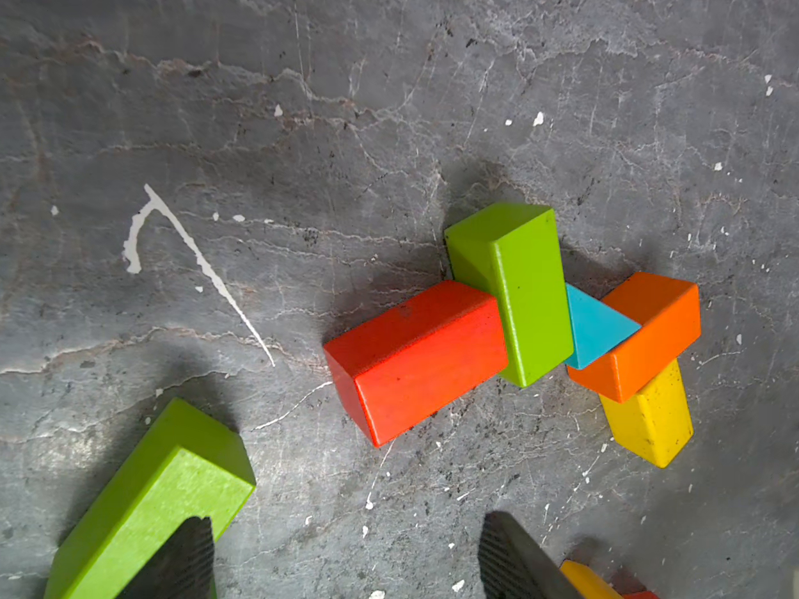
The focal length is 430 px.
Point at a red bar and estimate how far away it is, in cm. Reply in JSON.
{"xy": [427, 351], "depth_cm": 14.5}
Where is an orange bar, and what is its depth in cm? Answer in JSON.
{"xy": [657, 300], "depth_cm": 20.2}
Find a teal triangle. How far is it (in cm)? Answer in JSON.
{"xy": [601, 327], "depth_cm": 18.0}
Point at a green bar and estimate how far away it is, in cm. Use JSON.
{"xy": [503, 247], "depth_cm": 14.8}
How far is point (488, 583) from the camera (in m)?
0.09
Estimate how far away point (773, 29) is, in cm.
22.7
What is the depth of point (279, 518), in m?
0.17
